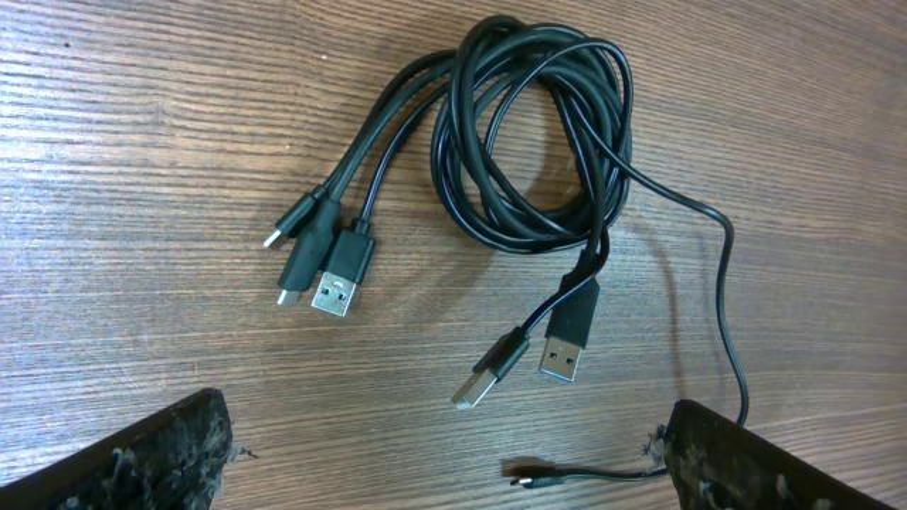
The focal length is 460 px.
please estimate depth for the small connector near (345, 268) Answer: About 16 centimetres from the camera.
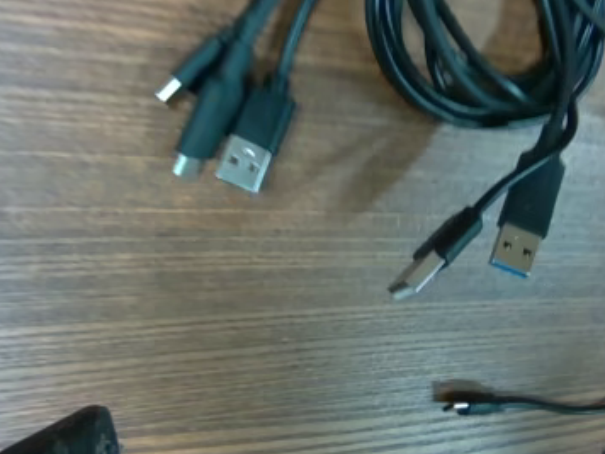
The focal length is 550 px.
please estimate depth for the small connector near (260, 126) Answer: About 15 centimetres from the camera.
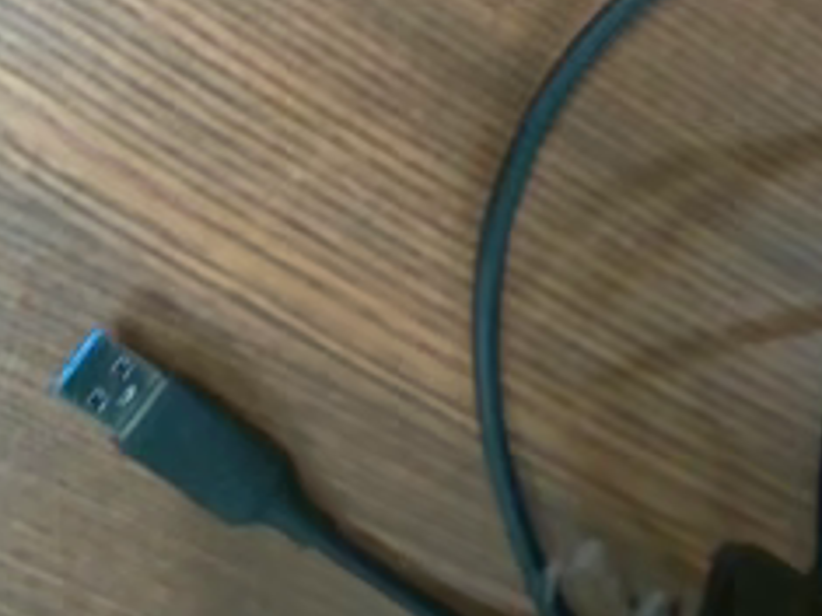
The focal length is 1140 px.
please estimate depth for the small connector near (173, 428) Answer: About 17 centimetres from the camera.
